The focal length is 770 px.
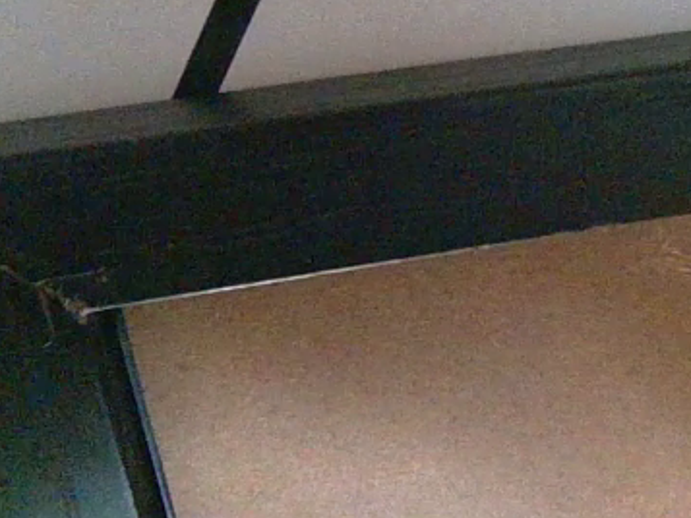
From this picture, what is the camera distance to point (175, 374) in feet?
0.288

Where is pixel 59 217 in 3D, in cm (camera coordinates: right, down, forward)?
(-2.5, -0.4, 6.8)

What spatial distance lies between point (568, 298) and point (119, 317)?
5.0 cm

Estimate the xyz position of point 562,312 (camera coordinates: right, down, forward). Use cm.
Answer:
(2.6, 0.6, 8.9)

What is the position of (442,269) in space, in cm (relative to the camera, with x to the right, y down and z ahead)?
(1.1, 0.1, 8.5)

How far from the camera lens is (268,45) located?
76mm

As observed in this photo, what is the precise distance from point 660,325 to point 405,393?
0.032 m

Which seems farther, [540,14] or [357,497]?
[357,497]

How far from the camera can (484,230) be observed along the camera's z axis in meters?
0.072

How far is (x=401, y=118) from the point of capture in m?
0.067

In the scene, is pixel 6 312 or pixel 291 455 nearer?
pixel 6 312

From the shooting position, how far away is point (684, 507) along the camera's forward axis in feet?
0.341

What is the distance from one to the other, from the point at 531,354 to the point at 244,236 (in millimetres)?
40

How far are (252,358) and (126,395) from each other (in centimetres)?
1.4

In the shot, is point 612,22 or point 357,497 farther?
point 357,497

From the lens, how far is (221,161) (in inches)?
2.65

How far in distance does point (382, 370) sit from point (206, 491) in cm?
2.7

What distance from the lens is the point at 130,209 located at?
68 mm

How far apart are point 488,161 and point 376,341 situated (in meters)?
0.028

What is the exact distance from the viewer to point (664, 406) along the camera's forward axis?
97mm

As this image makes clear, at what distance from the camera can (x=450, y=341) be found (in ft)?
0.293
